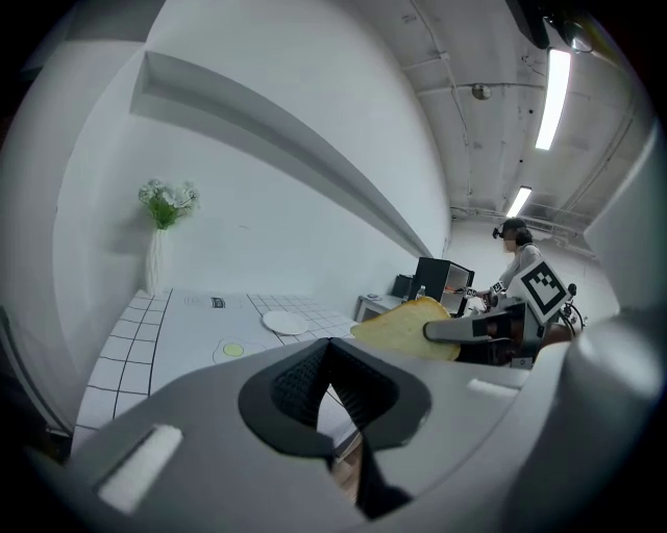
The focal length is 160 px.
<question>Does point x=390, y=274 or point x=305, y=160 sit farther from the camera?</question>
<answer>I think point x=390, y=274.</answer>
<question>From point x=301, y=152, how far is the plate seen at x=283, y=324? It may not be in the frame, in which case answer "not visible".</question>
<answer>I'd say 74.7 cm.</answer>
